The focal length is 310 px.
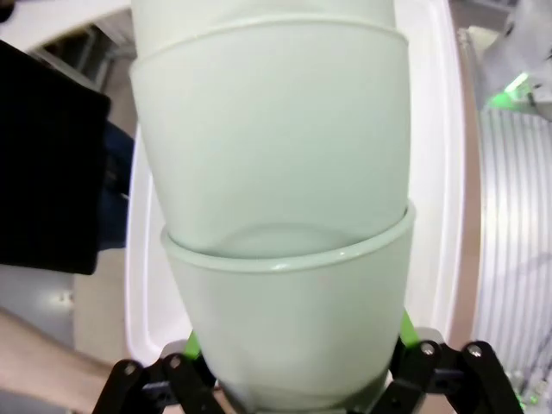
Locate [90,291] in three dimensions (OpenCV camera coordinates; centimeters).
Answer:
(-112.5, 47.2, 160.9)

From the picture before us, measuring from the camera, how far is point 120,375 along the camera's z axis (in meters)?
0.08

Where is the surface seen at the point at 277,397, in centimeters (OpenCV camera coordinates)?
(0.0, 5.6, 8.4)

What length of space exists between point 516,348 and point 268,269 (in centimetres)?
72.2

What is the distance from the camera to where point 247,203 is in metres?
0.06

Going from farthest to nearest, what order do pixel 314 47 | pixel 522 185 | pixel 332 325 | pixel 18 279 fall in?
pixel 18 279 → pixel 522 185 → pixel 332 325 → pixel 314 47

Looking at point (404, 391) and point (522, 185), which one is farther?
point (522, 185)

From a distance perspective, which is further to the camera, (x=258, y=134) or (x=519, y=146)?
(x=519, y=146)

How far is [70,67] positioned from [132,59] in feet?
1.62

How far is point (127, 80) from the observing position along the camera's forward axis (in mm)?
1794

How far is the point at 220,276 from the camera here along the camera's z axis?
6.9 centimetres

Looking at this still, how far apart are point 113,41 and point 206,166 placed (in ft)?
8.47

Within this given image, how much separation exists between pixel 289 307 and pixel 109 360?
6.456 ft

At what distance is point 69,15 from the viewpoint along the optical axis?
0.76 meters

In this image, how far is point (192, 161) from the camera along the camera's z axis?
2.47 inches

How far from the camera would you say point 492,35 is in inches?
22.73

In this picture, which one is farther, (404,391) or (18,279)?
(18,279)

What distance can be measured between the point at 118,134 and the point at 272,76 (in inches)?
29.87

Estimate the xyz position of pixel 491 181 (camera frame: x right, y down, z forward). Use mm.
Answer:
(451, -66, 553)

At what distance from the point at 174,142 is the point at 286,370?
0.07 m

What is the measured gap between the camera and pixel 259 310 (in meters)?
0.07

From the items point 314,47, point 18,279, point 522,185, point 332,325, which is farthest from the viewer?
point 18,279

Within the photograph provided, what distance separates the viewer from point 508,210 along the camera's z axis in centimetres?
53.7
